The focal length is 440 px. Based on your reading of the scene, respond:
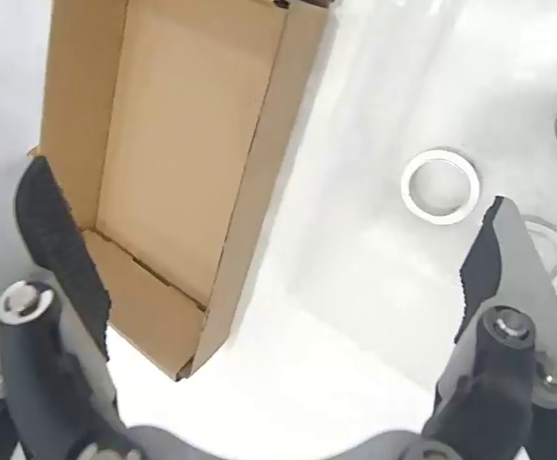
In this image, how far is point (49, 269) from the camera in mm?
88

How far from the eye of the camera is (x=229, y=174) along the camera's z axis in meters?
0.38

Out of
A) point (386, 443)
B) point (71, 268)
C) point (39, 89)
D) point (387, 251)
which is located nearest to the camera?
point (386, 443)

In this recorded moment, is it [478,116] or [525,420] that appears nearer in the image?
[525,420]

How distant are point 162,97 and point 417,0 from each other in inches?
9.29

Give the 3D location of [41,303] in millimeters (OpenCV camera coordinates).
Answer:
(-42, 13, 77)

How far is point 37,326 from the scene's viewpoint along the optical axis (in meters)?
0.07

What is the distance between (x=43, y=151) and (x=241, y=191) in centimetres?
24.3

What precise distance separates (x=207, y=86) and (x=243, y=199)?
0.12m

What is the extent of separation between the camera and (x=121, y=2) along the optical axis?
0.38 m

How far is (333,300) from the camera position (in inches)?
14.16

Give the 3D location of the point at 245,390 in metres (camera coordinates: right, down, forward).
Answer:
(-0.032, 0.154, 0.438)

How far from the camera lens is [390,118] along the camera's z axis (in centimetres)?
29.4

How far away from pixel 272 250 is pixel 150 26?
230mm

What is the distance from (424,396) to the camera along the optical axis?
1.130 ft

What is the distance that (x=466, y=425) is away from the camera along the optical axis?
0.238 ft

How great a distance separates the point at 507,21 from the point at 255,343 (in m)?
0.32

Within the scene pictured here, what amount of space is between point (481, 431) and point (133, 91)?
41.7 cm

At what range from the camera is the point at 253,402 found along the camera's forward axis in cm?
43.8

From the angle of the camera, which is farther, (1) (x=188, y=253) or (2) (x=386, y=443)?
(1) (x=188, y=253)

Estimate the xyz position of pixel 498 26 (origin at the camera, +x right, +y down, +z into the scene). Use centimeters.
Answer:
(13.0, -11.9, 24.6)

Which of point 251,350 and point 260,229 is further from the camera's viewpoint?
point 251,350

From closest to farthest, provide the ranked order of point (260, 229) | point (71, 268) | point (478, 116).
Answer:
point (71, 268), point (478, 116), point (260, 229)
